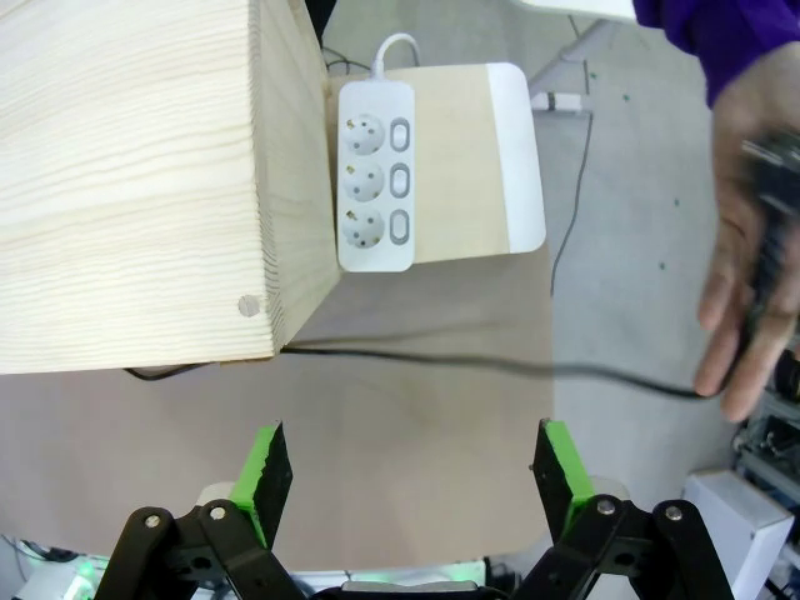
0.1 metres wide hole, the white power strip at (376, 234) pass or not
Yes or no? Yes.
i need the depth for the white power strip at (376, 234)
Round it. Approximately 0.40 metres.
